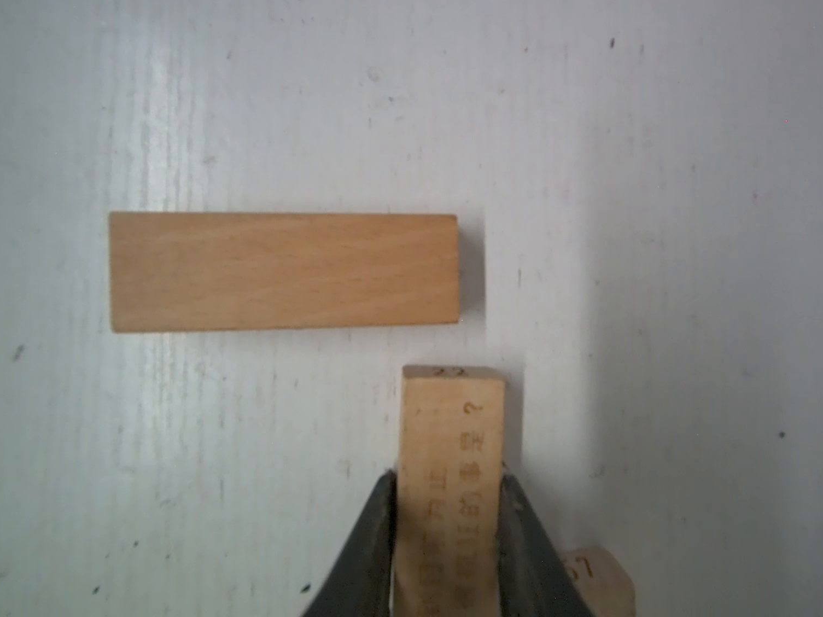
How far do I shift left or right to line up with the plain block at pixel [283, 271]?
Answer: 35 millimetres to the left
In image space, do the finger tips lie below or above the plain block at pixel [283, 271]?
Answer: below
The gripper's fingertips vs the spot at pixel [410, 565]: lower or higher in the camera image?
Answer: higher
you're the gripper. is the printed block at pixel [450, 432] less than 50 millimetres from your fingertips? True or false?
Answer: true
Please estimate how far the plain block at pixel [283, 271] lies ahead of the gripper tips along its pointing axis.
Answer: 12 millimetres
